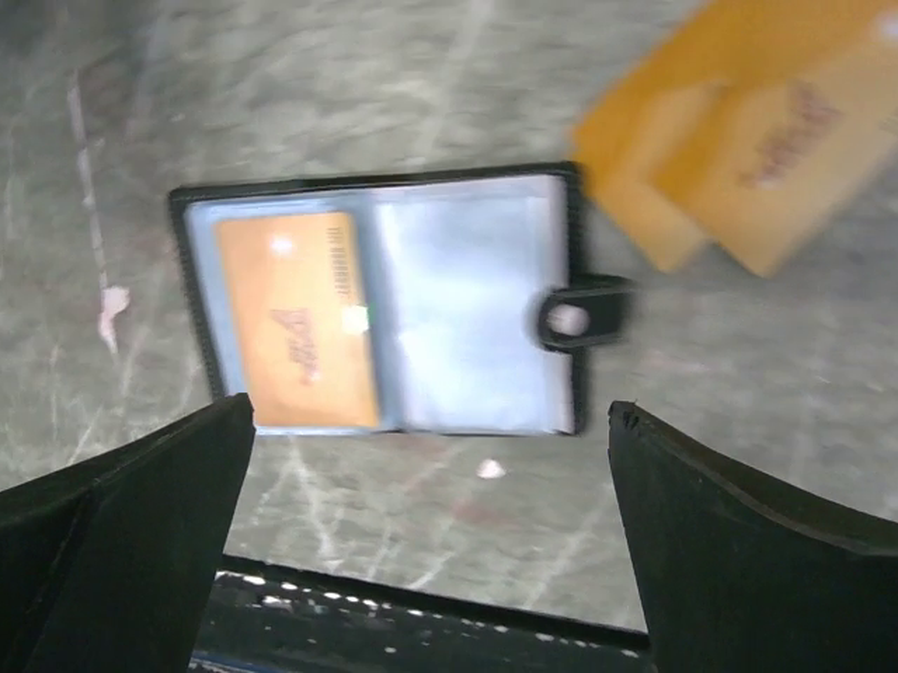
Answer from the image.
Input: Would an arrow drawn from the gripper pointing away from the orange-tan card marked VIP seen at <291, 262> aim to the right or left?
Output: right
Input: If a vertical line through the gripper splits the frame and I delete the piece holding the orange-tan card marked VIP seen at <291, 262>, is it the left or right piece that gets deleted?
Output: left
